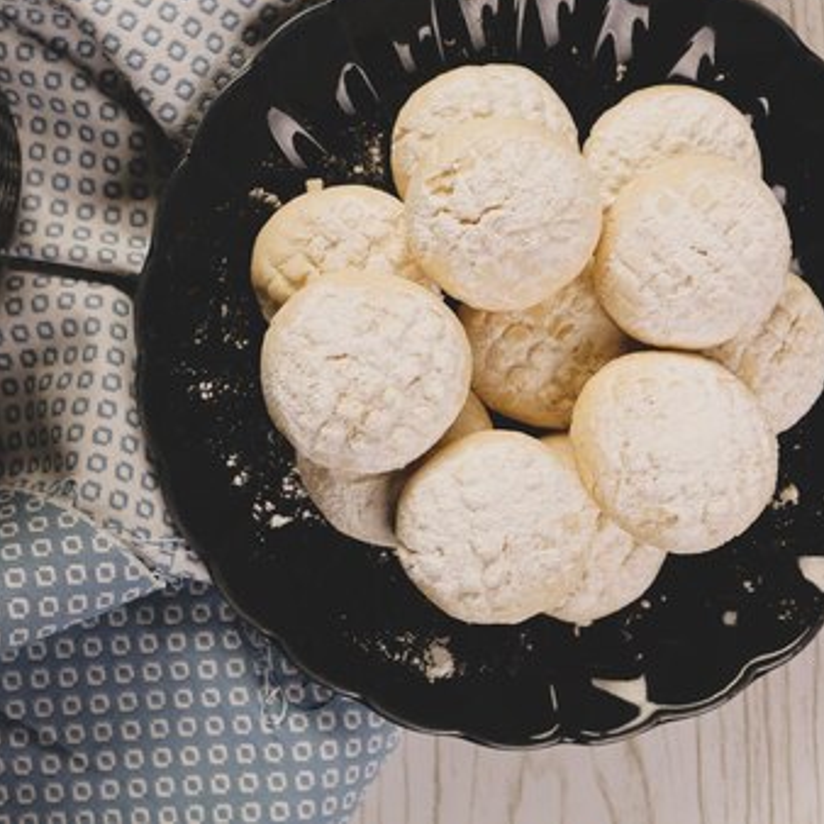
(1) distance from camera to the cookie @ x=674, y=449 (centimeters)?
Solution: 51.0 centimetres.
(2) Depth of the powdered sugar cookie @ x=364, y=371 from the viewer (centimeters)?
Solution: 51.0 centimetres.
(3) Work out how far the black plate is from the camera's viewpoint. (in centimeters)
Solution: 55.9 centimetres.
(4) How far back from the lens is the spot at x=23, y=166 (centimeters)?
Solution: 57.2 centimetres.
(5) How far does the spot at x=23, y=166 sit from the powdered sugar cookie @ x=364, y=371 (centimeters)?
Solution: 11.1 centimetres.
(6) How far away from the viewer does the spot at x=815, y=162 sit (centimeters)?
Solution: 55.4 centimetres.
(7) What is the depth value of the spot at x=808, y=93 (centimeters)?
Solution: 55.0 centimetres.
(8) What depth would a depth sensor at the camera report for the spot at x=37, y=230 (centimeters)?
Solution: 57.0 centimetres.
